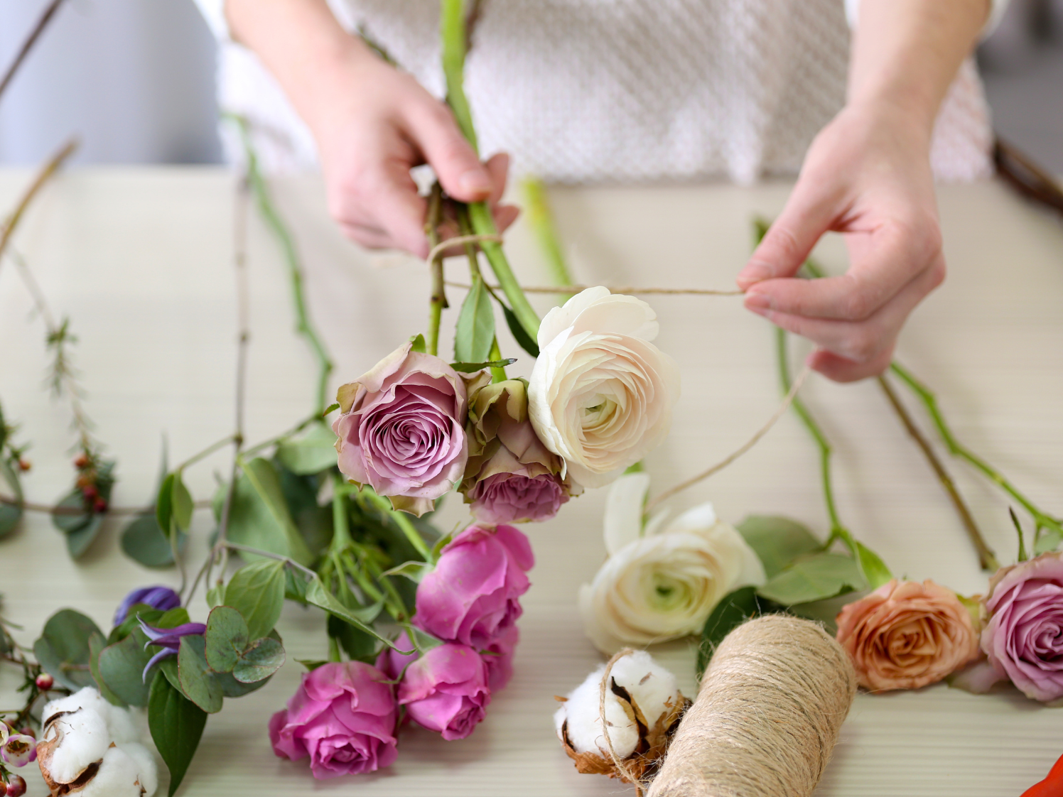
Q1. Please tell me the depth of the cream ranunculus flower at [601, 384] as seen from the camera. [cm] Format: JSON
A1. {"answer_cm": 43.6}

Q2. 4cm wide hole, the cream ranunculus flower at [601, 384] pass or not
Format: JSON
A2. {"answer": false}

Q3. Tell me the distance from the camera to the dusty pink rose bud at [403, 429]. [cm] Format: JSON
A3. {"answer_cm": 43.0}

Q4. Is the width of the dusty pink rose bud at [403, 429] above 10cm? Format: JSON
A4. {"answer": false}

